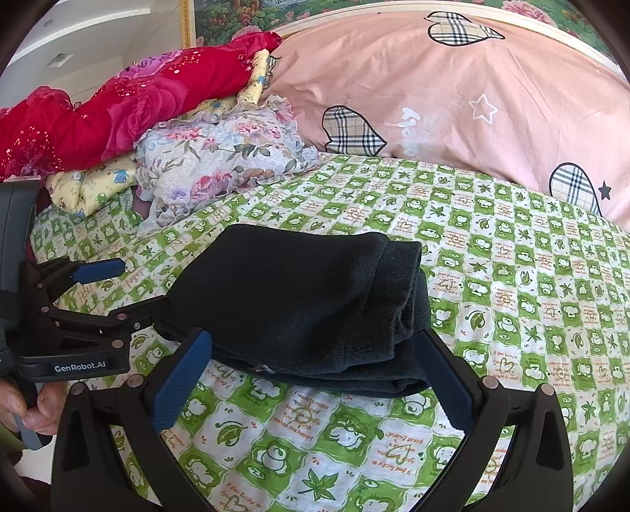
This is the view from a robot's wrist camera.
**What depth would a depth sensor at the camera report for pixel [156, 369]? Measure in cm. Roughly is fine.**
7 cm

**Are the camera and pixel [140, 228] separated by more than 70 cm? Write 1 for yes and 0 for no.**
0

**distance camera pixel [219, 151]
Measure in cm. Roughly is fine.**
47 cm

